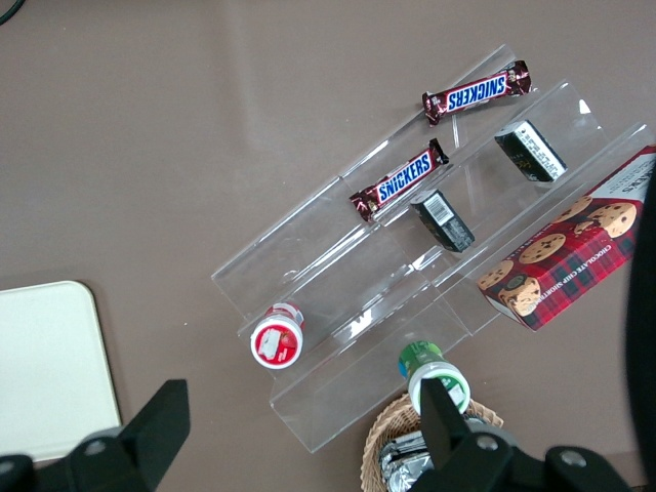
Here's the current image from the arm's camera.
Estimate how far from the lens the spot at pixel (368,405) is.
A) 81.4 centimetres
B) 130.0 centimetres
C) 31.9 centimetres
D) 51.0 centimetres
D)

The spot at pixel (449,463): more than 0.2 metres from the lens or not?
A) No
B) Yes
A)

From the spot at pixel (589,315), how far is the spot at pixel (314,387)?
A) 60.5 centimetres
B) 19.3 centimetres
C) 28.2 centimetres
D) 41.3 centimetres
D)

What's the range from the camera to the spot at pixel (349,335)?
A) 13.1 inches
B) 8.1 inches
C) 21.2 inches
C)

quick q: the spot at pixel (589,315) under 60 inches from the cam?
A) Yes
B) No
A)

